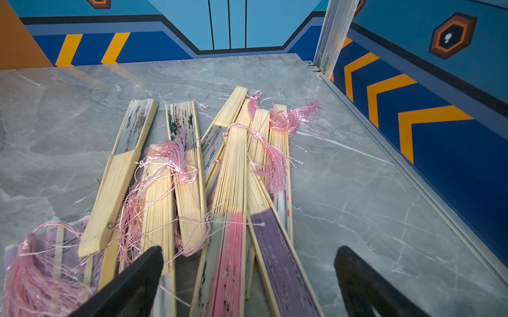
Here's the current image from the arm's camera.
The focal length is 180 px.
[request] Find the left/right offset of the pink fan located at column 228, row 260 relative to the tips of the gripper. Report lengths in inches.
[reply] 0.6 inches to the left
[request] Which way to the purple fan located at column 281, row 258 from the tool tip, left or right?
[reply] Right
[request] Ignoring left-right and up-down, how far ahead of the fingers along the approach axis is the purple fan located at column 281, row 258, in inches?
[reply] 1.1 inches
